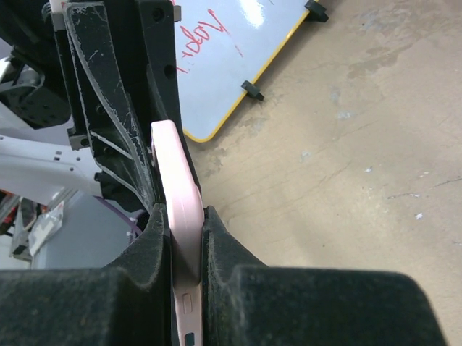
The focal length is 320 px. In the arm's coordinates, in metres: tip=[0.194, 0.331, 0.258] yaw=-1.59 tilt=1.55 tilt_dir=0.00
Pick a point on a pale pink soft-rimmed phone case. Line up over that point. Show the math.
Pale pink soft-rimmed phone case: pixel (176, 166)
Where the gripper would land: (372, 309)
Gap right in the picture ≈ 0.018 m (measured parallel to the ground, though from here the point appears left of the landing spot)
Gap up in the picture ≈ 0.001 m
Picture right, in the arm's axes = (cos(yaw), sin(yaw)) = (cos(-1.59), sin(-1.59)) = (-0.019, -1.000)
Picture up, in the arm's axes = (-sin(yaw), cos(yaw)) = (1.000, -0.019)
Move = gap right × picture right + gap up × picture up = 0.018 × (-0.019, -1.000) + 0.001 × (1.000, -0.019) = (0.001, -0.018) m
New position = tip + move = (0.194, 0.331) + (0.001, -0.018) = (0.195, 0.313) m
Length of the move = √(0.001² + (-0.018)²) = 0.018 m
Lined up before the move (within 0.02 m)? 0.018 < 0.02, so yes
